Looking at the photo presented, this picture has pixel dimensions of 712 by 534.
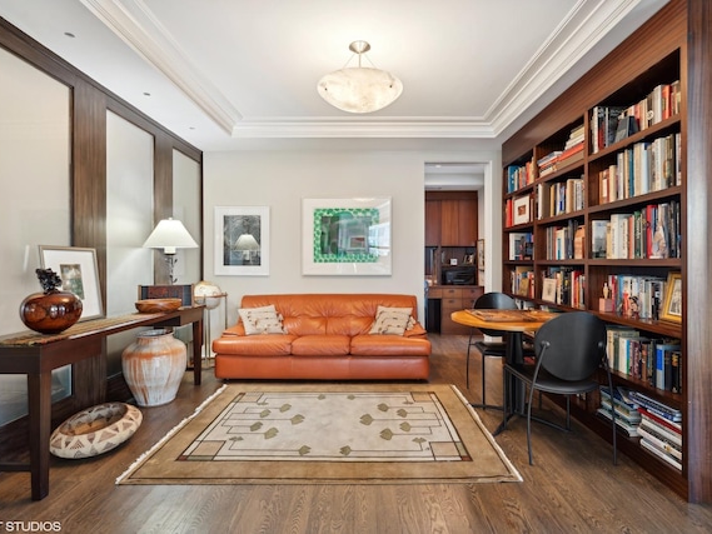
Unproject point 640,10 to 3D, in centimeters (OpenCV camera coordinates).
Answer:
(162, -146, 205)

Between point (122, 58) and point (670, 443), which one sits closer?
point (670, 443)

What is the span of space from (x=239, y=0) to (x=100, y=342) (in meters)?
2.23

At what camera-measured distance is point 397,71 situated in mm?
3008

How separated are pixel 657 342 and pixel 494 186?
2.86 meters

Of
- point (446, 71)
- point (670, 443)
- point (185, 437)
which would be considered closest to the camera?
point (670, 443)

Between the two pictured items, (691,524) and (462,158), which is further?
(462,158)

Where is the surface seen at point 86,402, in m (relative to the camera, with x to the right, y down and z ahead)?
(-2.04, 1.03, 2.81)

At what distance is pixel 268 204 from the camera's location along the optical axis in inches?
183

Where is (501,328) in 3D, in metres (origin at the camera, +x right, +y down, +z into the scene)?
(0.92, 0.39, 2.31)

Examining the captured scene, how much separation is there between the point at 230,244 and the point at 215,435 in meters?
2.65

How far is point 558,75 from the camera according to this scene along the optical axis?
2.79m

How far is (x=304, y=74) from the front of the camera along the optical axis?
3.06 m

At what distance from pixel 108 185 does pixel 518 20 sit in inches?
132

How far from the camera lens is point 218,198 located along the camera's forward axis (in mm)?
4690

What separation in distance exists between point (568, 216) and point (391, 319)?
1.97 metres

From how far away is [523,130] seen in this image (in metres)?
3.82

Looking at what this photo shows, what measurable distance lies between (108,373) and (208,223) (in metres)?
2.15

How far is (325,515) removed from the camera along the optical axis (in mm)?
1748

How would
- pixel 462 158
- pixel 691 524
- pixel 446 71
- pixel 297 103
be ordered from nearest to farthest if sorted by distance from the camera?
pixel 691 524 → pixel 446 71 → pixel 297 103 → pixel 462 158

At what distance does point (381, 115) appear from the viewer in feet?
12.7

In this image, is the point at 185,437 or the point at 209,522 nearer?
the point at 209,522

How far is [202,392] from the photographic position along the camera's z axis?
11.3ft
